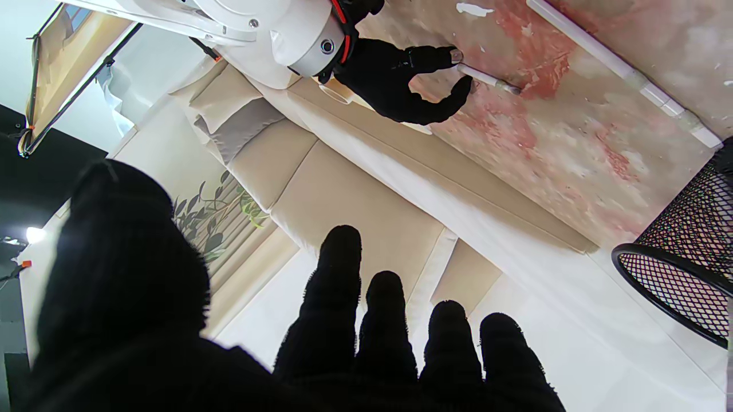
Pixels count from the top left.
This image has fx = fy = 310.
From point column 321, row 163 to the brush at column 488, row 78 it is 46.6 centimetres.
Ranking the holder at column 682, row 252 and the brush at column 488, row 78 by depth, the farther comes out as the brush.
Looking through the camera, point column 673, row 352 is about 40.7 centimetres away.
